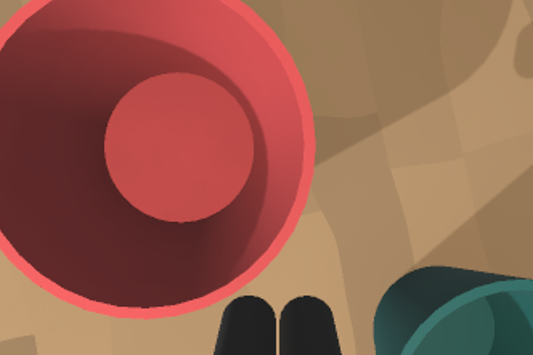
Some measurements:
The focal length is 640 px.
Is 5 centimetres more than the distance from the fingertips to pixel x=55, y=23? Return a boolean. False
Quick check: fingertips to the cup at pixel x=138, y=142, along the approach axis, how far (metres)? 0.110 metres
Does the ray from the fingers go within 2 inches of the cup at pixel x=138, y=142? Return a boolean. False
